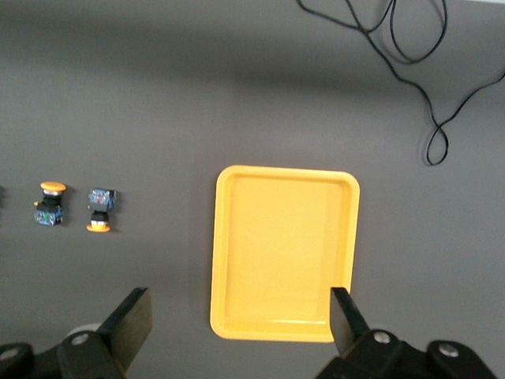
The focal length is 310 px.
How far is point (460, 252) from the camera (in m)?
0.62
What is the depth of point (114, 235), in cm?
59.5
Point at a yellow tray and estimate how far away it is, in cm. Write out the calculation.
Position in the image: (285, 228)
Edge pixels: (278, 340), (289, 169)
Span in the image = sqrt((289 - 278)^2 + (340 - 169)^2) = 171 px
Actual span ≈ 33.5 cm
Distance = focal length * actual span / span in the image = 310 * 33.5 / 171 = 60.7 cm
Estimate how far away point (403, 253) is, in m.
0.61
